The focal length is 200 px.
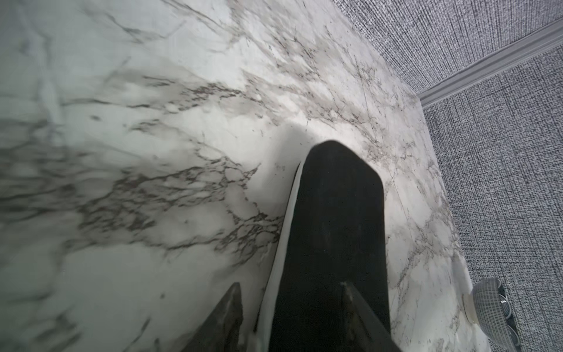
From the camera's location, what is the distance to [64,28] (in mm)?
87

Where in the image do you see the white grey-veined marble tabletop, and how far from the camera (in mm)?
(152, 106), 103 mm

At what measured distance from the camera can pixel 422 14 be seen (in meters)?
0.390

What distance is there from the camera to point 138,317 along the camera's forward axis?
0.265 feet

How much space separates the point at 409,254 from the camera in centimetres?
27.5

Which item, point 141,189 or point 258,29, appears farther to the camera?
point 258,29

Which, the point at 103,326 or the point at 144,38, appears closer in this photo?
the point at 103,326

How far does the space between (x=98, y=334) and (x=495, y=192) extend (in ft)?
2.497

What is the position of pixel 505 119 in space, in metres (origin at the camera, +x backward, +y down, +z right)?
(-0.512, -0.147, 0.567)

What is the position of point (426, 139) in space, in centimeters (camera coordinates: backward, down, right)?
(-52.6, -10.0, 37.0)

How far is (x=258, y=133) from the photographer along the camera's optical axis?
14.7 cm

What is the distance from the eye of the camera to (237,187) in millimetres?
125

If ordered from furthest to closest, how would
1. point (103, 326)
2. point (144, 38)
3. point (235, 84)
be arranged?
point (235, 84) → point (144, 38) → point (103, 326)

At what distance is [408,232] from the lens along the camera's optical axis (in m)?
0.295

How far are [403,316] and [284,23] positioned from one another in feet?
1.068

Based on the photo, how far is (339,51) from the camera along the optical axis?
0.285 meters

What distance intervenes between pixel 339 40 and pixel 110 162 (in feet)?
1.053

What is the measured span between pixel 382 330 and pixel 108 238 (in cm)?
10.8
